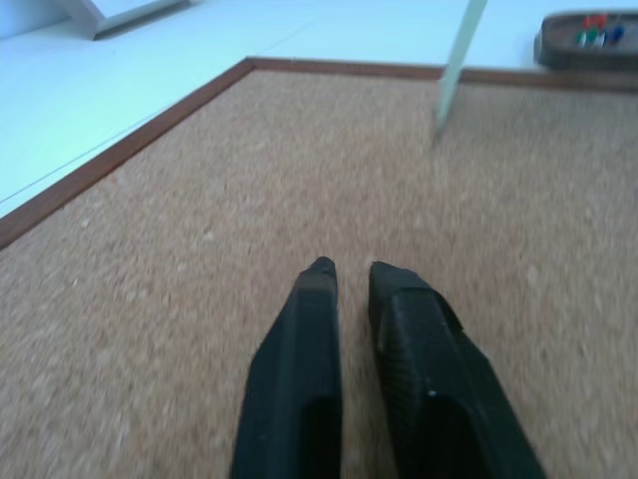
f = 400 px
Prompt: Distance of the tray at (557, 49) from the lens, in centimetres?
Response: 25

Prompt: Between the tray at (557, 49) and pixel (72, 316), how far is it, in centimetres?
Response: 31

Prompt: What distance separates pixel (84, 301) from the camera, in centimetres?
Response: 13

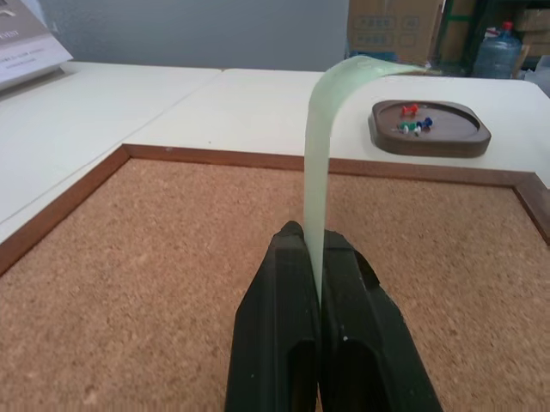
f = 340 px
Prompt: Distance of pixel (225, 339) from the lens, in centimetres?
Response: 13

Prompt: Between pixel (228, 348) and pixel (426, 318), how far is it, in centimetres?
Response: 8

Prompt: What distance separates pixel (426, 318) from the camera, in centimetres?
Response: 14

